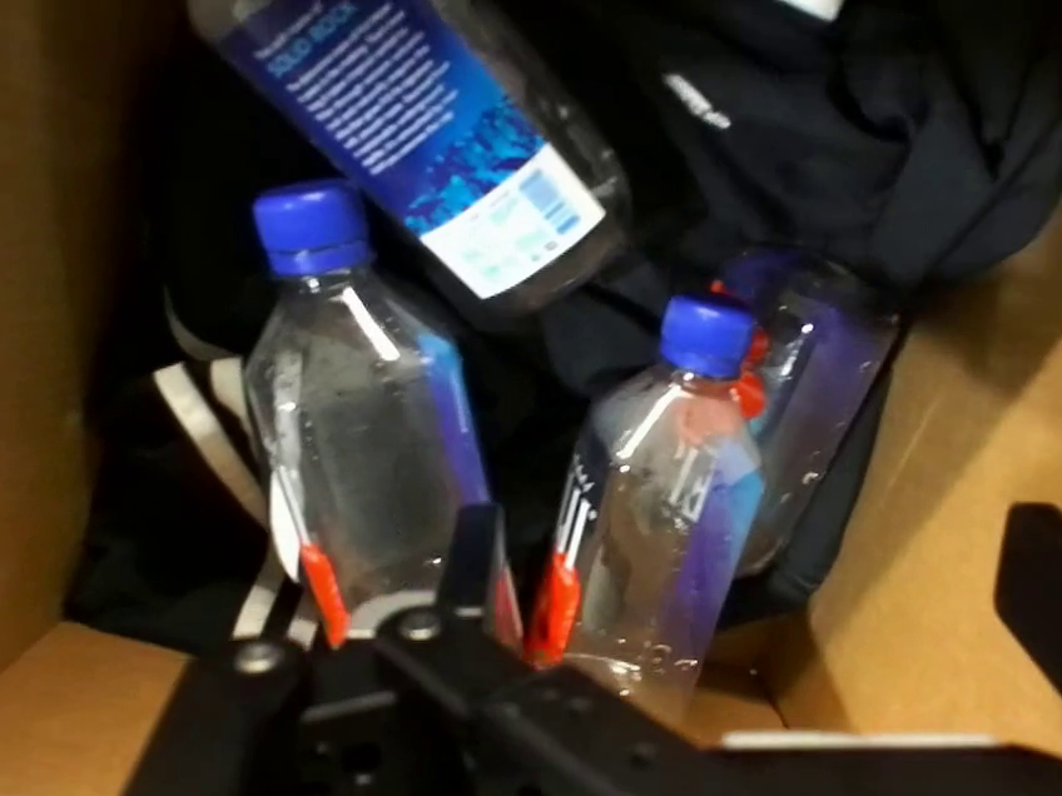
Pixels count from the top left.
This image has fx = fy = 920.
Input: What's the grasp width for the blue cap near (311, 214) in mm? Reply in plain English.
Output: Best guess: 30 millimetres.
Input: Distance between the blue cap near (311, 214) and the labelled bottle near (356, 371) please
Use mm. Reply in plain English.
Output: Around 46 millimetres, point to point.
Input: What's the distance to the blue cap near (311, 214) from the camera position in mm? Reply in plain English.
Output: Maybe 263 millimetres.
